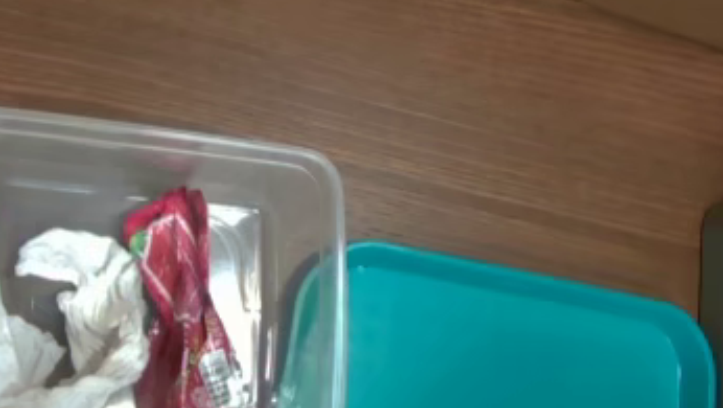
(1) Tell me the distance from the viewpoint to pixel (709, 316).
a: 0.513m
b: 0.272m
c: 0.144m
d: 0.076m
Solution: a
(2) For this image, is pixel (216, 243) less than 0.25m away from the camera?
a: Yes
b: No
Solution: b
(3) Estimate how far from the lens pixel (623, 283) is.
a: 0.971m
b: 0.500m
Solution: b
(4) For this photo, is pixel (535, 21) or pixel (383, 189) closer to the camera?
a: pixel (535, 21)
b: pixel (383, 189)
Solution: b
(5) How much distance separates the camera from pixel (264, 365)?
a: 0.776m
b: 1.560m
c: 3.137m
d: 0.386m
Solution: d
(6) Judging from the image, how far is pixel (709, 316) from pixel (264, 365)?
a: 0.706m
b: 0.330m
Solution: b
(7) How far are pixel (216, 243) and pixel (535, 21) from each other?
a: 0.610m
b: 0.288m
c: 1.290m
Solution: b
